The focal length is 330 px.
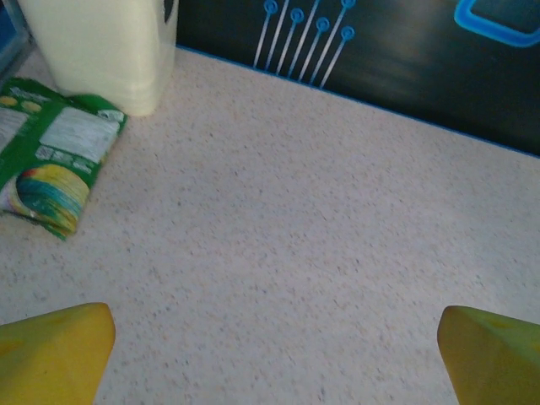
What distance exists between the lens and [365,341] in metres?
0.336

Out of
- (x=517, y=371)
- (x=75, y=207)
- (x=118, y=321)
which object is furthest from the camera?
(x=75, y=207)

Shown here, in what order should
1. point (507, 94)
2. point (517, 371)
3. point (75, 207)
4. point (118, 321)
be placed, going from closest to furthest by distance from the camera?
1. point (517, 371)
2. point (118, 321)
3. point (75, 207)
4. point (507, 94)

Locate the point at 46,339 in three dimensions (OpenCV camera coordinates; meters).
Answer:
(-0.048, 0.029, 0.069)

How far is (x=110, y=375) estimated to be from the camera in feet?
0.878

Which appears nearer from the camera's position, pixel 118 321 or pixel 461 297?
pixel 118 321

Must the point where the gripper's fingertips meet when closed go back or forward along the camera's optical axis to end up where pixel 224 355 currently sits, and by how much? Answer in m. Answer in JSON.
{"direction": "forward", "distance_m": 0.202}

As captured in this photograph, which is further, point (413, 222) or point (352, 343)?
point (413, 222)

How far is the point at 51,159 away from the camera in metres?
0.313

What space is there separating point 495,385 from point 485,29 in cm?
49.8

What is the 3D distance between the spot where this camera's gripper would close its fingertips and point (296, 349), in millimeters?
247

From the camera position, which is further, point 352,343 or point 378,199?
point 378,199

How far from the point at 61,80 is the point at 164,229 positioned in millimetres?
202

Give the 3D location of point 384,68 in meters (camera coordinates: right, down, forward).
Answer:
(0.170, -0.198, 0.485)

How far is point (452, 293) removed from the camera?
0.392 meters

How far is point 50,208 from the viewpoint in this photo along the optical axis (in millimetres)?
297

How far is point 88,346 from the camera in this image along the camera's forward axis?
83 millimetres

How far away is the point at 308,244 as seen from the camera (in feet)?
1.219

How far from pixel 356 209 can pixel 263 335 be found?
193mm

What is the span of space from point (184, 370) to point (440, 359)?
26.6 cm

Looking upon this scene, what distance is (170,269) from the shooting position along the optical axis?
12.55 inches

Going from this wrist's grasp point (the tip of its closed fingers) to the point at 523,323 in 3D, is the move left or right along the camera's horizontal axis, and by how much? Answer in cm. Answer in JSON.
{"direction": "right", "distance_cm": 5.8}

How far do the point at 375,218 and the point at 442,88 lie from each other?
0.831ft

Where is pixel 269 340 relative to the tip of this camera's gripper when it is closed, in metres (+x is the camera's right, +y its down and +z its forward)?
(-0.002, 0.097, 0.218)

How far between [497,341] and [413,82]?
0.509 meters

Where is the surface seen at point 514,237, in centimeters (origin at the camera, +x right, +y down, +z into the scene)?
(35.0, 5.1, 46.5)

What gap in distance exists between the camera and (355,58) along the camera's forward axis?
47.6 centimetres
